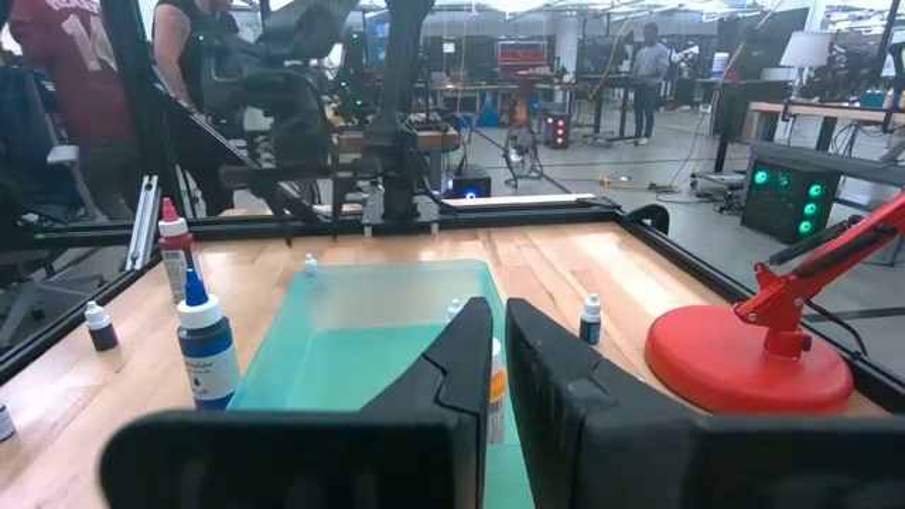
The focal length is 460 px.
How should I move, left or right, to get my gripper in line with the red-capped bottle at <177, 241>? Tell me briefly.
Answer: I'm going with left.
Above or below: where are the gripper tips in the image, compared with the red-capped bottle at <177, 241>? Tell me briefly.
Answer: The gripper tips appear below the red-capped bottle at <177, 241> in the image.
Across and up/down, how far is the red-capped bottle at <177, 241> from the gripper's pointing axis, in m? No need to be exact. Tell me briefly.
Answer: Go 0.24 metres left and 0.06 metres down.
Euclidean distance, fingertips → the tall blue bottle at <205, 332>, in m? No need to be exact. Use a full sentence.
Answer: The fingertips are 0.24 metres from the tall blue bottle at <205, 332>.
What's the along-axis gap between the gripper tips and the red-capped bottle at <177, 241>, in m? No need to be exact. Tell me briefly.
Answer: Still 0.26 metres.
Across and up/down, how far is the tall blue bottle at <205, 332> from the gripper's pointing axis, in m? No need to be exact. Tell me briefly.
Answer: The gripper should go 0.16 metres left and 0.09 metres down.
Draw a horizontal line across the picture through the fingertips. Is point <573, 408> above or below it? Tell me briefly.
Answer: Point <573, 408> appears below the fingertips in the picture.
